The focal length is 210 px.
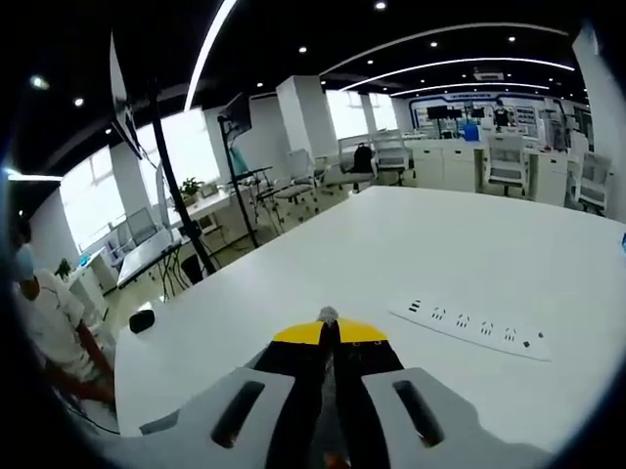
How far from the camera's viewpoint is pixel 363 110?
5.549 meters

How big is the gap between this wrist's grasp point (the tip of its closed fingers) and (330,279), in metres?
0.287

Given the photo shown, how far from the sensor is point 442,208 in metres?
0.575

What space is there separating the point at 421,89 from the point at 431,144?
4806 millimetres

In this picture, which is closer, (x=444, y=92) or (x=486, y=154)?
(x=486, y=154)

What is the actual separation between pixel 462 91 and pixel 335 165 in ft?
17.692

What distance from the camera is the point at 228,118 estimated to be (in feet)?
4.962

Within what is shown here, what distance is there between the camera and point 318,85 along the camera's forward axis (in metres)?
3.998

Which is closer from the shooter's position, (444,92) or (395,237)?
(395,237)

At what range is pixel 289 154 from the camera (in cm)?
343.0

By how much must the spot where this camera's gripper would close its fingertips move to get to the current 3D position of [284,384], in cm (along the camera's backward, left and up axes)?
(7.6, 2.4, 0.5)

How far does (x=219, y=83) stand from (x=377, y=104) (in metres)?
4.673

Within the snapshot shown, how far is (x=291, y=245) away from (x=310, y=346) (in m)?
0.517

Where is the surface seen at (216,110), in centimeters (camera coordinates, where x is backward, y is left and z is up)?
(-375.6, 247.7, 272.2)

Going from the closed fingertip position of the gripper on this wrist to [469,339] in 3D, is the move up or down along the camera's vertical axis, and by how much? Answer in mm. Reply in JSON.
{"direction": "down", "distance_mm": 97}

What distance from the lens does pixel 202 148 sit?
376.0 centimetres

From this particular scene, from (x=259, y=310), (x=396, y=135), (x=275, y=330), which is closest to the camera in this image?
(x=275, y=330)

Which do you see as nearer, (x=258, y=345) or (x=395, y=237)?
(x=258, y=345)

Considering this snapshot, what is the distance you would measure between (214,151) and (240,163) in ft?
10.275

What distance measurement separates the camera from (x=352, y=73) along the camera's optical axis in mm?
4374

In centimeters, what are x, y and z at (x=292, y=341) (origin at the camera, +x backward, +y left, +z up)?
(-8.4, 1.4, -5.2)

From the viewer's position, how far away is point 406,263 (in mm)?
396

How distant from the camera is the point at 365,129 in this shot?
5.625 m

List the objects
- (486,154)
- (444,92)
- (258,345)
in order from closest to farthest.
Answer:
(258,345) < (486,154) < (444,92)

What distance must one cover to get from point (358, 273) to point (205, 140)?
15.675 feet

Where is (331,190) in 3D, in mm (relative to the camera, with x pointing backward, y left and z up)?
(-4114, -151, 769)

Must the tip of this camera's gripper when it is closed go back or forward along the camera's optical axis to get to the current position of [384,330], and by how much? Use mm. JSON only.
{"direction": "forward", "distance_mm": 139}
